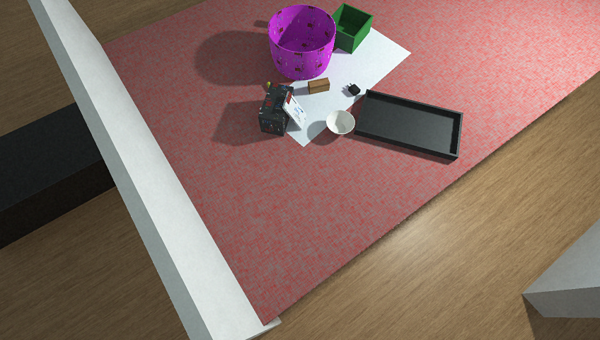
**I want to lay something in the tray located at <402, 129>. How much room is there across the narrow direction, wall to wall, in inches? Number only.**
6.3

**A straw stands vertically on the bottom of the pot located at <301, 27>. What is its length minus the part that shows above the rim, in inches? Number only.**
5.4

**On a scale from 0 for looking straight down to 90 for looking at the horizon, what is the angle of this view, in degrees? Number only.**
25

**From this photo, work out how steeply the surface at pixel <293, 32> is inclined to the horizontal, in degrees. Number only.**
81

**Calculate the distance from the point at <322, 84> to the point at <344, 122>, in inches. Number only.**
6.2

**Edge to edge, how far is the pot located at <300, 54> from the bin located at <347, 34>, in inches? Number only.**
0.6

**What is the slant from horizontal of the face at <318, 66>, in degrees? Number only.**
84

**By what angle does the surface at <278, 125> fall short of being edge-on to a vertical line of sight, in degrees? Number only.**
0

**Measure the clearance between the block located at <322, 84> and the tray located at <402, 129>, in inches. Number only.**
4.9

